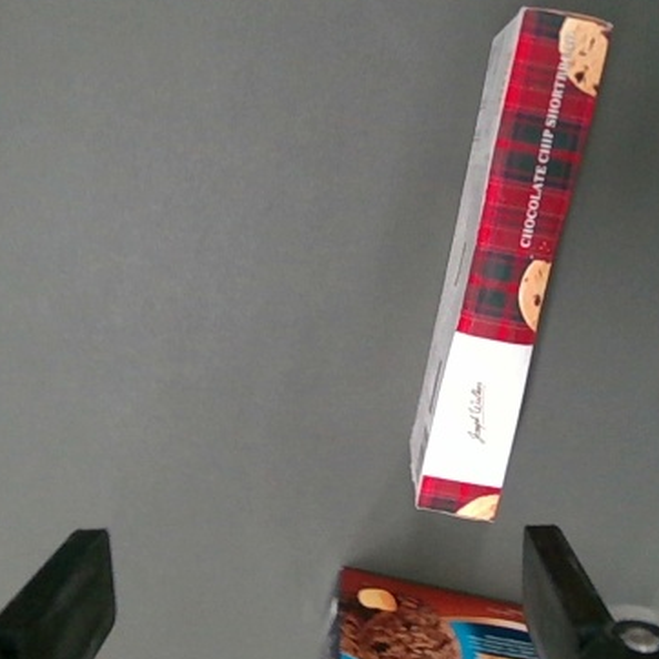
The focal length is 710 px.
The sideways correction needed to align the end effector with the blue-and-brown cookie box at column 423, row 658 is 0.046 m to the right.
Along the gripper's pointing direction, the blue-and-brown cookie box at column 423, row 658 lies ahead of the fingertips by 0.196 m.
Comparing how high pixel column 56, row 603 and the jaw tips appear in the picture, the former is lower.
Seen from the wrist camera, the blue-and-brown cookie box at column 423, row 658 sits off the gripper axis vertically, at 0.178 m down.
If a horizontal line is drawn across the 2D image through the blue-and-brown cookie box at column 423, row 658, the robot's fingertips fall above it.
